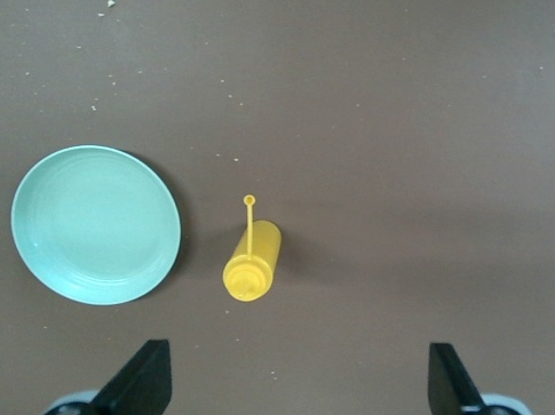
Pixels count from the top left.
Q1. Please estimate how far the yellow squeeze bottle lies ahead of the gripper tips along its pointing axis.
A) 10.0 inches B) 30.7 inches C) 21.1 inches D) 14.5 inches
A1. A

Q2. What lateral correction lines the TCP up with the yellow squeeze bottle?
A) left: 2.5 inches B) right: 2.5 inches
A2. A

